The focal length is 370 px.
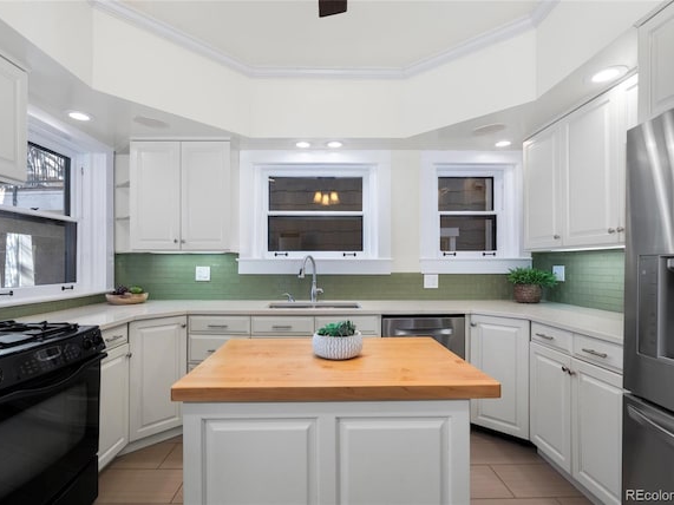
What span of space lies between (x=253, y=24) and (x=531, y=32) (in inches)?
68.1

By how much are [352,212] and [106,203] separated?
2.10m

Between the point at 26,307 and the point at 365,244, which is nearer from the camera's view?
the point at 26,307

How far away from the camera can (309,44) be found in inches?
97.9

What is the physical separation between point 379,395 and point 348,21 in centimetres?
219

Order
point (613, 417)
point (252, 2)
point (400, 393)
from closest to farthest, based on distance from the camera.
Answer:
point (400, 393) → point (613, 417) → point (252, 2)

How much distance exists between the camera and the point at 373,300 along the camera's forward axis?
3.25m

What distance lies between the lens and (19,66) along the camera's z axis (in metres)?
1.76

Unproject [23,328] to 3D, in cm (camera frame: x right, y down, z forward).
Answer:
(-148, 36, 167)

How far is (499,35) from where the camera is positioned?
7.81 ft

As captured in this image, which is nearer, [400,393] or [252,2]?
[400,393]

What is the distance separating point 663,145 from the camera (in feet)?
4.23

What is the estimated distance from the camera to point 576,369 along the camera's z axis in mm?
2024

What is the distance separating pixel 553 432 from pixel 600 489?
1.25ft

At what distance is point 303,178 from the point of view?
132 inches

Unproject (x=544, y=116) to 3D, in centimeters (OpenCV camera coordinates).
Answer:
(142, -93, 255)

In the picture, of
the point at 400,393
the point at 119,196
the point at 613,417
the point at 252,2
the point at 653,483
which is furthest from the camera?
the point at 119,196

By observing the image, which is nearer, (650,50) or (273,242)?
(650,50)

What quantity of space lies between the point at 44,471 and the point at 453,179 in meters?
3.41

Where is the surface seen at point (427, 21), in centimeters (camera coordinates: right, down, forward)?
(56, -143, 228)

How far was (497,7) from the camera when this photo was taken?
2.19 m

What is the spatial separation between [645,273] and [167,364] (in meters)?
2.68

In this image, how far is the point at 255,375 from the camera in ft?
3.97
